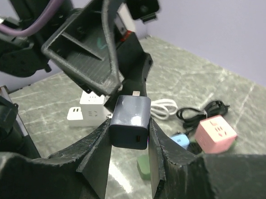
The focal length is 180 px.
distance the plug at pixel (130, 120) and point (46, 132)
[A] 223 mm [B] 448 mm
B
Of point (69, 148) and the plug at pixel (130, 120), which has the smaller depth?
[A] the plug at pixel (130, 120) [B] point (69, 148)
B
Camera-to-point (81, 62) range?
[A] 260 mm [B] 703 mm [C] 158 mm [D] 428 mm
C
